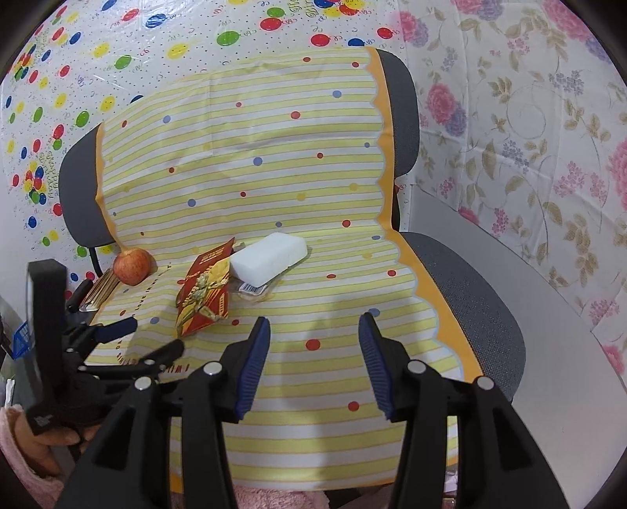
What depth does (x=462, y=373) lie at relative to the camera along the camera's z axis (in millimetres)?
177

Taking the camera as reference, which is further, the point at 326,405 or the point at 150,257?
the point at 150,257

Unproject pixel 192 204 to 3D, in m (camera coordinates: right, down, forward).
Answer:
(-0.210, -0.105, 0.377)

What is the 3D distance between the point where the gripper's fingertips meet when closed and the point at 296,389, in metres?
0.11

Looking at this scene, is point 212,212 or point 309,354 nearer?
point 309,354

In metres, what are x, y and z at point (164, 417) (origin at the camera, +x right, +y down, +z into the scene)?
(-0.052, 0.054, 0.060)

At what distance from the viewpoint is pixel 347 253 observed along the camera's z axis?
0.37 meters

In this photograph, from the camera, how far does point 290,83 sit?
0.32m

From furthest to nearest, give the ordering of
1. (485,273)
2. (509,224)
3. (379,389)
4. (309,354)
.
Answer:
(485,273), (509,224), (309,354), (379,389)

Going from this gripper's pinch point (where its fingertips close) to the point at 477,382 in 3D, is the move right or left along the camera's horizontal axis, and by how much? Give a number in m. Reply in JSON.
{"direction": "right", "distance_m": 0.058}

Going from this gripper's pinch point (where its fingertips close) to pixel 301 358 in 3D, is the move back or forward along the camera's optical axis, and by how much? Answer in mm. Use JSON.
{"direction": "forward", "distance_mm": 99}

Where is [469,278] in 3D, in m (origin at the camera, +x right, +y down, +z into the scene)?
(0.208, 0.018, 0.273)

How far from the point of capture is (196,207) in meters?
0.38

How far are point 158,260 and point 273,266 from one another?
0.936ft

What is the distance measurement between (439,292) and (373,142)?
255 millimetres

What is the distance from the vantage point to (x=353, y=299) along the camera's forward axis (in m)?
0.29

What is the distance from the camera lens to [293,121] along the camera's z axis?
0.34 meters

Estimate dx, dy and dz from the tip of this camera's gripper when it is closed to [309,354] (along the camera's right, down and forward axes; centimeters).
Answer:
(-0.5, 5.4, 10.3)

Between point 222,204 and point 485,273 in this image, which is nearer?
point 222,204

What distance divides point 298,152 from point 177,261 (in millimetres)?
312

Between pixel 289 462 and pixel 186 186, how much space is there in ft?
1.35

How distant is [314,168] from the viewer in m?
0.37

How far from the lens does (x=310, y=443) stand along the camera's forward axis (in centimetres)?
15.7

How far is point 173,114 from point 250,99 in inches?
5.33

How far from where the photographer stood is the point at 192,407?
0.06 m

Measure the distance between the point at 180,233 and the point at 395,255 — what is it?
0.38 m

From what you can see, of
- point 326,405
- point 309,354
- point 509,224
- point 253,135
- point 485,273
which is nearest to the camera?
point 326,405
